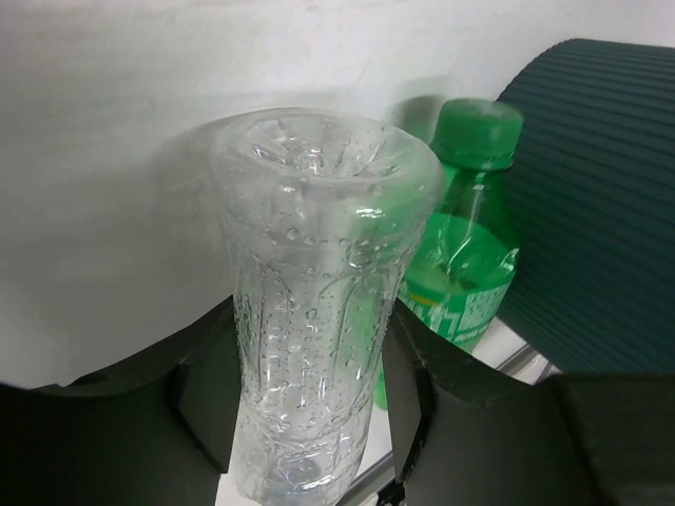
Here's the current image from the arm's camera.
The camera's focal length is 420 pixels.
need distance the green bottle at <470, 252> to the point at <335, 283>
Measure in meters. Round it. About 0.08 m, straight-line.
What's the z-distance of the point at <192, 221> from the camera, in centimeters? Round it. That's 13 cm.
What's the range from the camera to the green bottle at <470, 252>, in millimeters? The depth is 164 mm.
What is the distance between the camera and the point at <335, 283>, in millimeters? Roughly 104 mm from the viewpoint.
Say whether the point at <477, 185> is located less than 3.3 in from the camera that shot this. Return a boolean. false
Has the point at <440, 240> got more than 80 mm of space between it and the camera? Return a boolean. true
